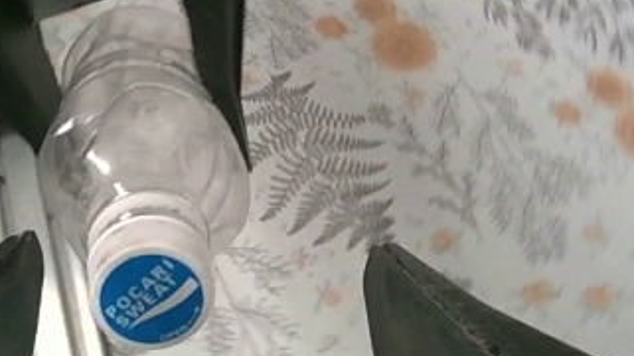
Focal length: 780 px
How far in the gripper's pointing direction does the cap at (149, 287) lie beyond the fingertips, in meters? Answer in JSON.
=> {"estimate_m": 0.014}
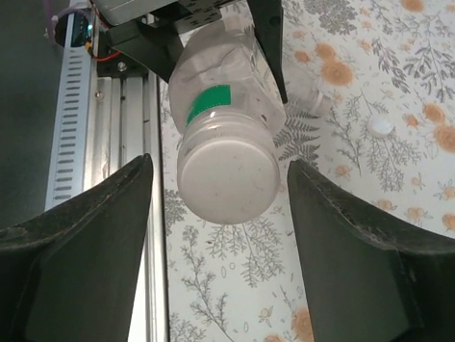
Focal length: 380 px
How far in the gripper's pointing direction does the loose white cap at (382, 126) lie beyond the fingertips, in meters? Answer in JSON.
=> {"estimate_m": 0.229}
